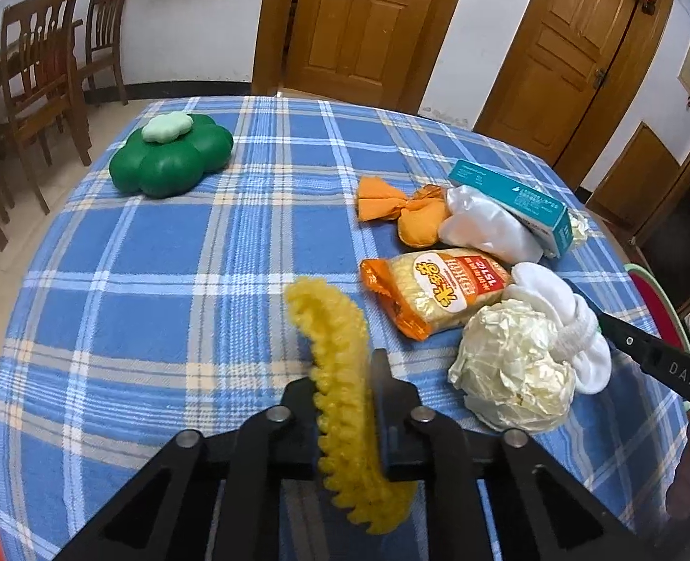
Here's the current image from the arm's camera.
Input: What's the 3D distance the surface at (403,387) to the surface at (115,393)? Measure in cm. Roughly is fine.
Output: 12 centimetres.
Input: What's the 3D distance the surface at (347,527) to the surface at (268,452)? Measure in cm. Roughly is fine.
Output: 6 centimetres.
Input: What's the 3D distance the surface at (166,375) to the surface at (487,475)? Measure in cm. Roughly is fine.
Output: 13 centimetres.
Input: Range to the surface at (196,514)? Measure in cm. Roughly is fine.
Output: 5 centimetres.
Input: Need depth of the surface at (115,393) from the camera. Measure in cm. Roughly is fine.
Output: 10 centimetres.
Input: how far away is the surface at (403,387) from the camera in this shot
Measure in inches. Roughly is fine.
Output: 4 inches.
